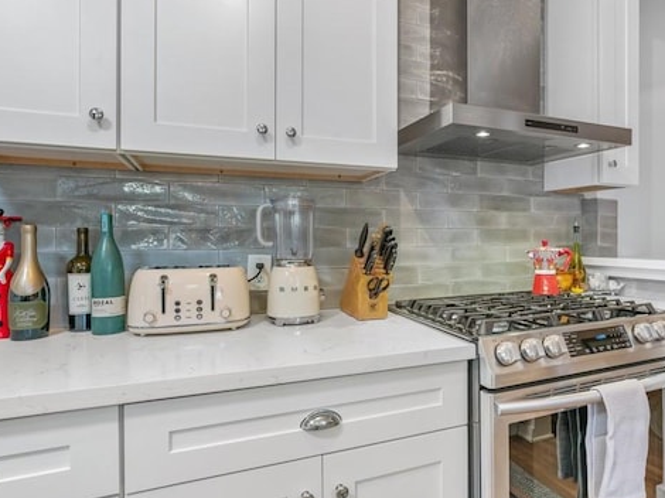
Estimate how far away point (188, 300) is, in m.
1.278
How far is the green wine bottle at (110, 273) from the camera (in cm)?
128.1
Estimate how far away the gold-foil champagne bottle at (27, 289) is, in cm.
121.5
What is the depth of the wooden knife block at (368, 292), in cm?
152.3
